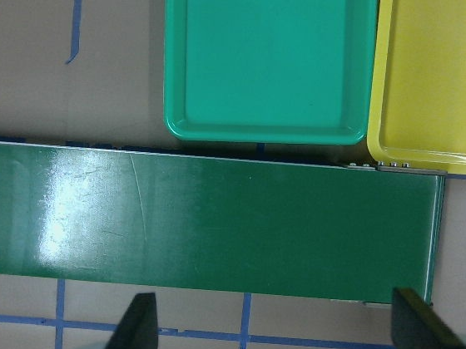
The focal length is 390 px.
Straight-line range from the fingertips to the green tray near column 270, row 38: 15 inches.
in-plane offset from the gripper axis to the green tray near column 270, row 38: 1 inch to the right and 7 inches up.
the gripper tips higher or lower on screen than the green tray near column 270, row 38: Lower.
